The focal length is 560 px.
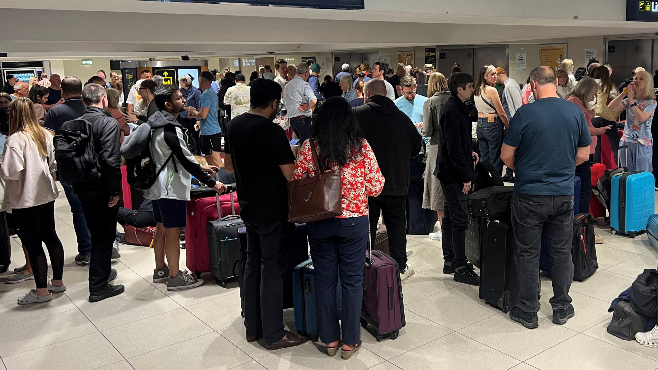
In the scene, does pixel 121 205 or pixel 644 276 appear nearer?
pixel 644 276

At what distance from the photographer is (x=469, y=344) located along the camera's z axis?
344 centimetres

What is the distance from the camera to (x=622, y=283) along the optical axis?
14.1 feet

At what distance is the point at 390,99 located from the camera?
13.2 ft

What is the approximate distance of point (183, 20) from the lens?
18.5ft

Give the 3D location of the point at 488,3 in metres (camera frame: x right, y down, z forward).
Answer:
(1.58, -1.80, 5.53)

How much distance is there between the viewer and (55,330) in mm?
3930

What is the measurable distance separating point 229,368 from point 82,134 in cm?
215

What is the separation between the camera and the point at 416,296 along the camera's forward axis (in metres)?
4.24

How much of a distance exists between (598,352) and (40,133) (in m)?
4.29

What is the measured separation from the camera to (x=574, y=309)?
3.81m

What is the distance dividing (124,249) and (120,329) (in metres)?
2.01

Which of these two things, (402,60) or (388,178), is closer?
(388,178)

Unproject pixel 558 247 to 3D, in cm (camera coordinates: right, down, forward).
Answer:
(148, 41, 359)

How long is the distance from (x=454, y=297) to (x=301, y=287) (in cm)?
129

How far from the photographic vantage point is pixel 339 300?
3498 mm

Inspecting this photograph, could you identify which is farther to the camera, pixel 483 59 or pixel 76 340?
pixel 483 59

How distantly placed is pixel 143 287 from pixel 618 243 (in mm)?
4345

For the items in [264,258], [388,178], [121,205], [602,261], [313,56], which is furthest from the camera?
[313,56]

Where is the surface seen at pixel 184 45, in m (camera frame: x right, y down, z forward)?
(-2.17, -2.09, 8.36)

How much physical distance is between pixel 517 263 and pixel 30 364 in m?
3.15

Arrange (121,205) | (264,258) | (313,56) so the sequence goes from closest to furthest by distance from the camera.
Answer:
(264,258) → (121,205) → (313,56)

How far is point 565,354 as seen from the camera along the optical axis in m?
3.26
